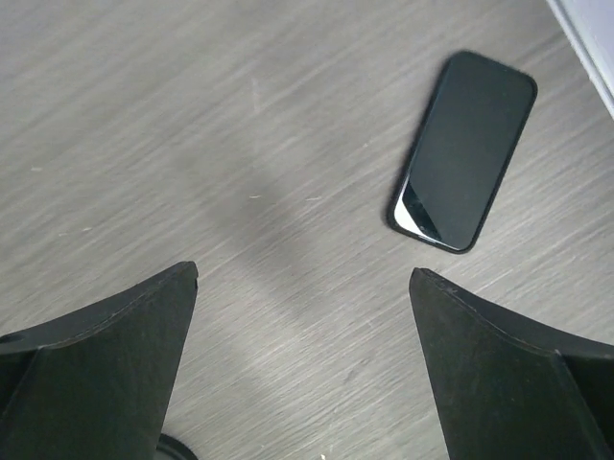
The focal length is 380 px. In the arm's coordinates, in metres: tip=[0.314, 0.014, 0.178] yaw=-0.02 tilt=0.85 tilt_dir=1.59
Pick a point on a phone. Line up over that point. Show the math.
Phone: pixel (483, 100)
Going straight down, the gripper lands at: (314, 247)
Gap right in the image ≈ 0.131 m
Gap up in the image ≈ 0.116 m
Image right, in the arm's axes = (cos(yaw), sin(yaw)) = (cos(-0.02), sin(-0.02)) = (1.000, -0.020)
Image up, in the arm's axes = (-sin(yaw), cos(yaw)) = (0.020, 1.000)
Move = gap right × image right + gap up × image up = 0.131 × (1.000, -0.020) + 0.116 × (0.020, 1.000) = (0.133, 0.113) m
Target = tip + move = (0.314, 0.014) + (0.133, 0.113) = (0.447, 0.127) m
Length of the move = √(0.133² + 0.113²) = 0.175 m
Already lined up (within 0.02 m)? 0.175 ≥ 0.02, so no
